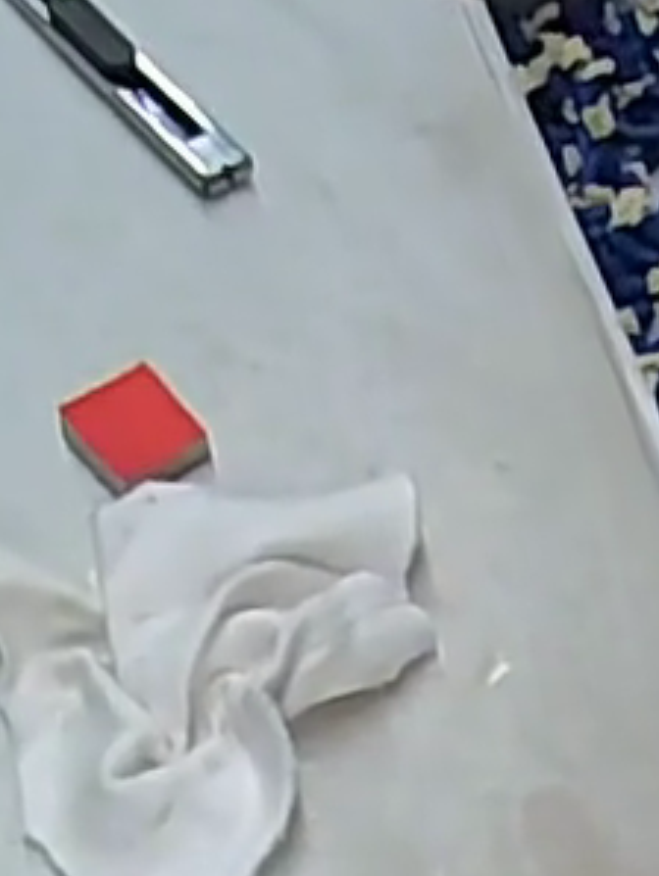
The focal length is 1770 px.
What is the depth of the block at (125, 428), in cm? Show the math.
Opposite edges: (79, 461), (188, 406)
True size ≈ 2.1 cm
Size in pixels = sqrt((188 - 79)^2 + (461 - 406)^2) = 122 px
Distance from the camera = focal length * true size / size in pixels = 1770 * 2.1 / 122 = 30.5 cm
